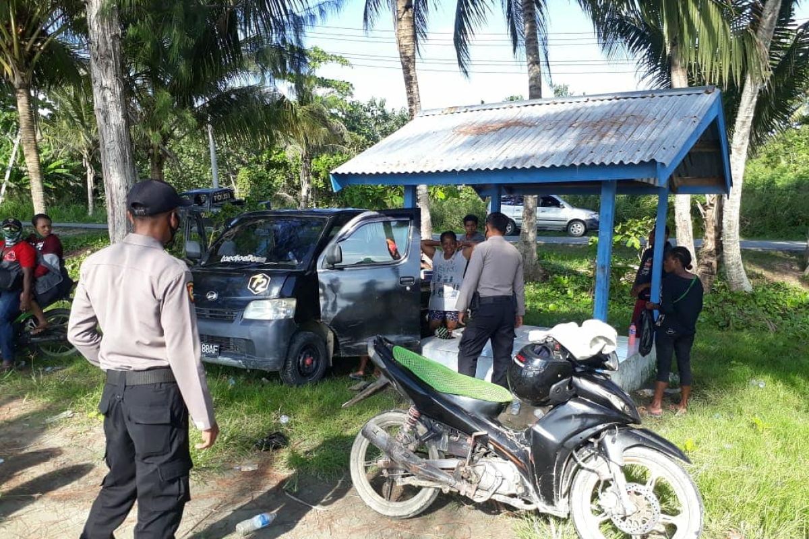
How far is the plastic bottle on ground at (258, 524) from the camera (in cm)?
359.8
